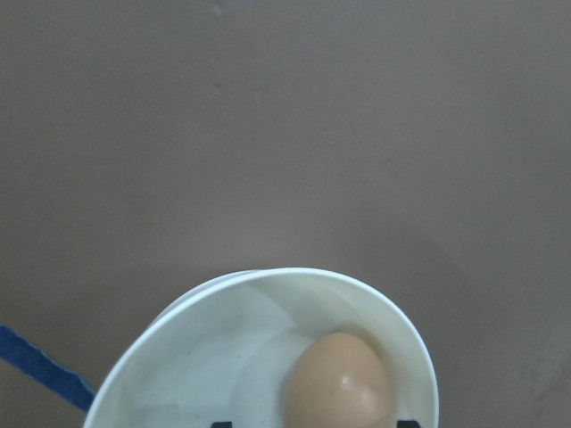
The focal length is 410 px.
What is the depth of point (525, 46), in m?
0.21
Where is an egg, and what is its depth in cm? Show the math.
Pixel: (337, 388)
Edges: (288, 380), (388, 380)
Size in pixels = 388 - 288 = 100 px
Physical size ≈ 4.2 cm
Depth = focal length * physical size / size in pixels = 410 * 4.2 / 100 = 17.2 cm
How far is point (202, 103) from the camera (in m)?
0.16
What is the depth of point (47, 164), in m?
0.15
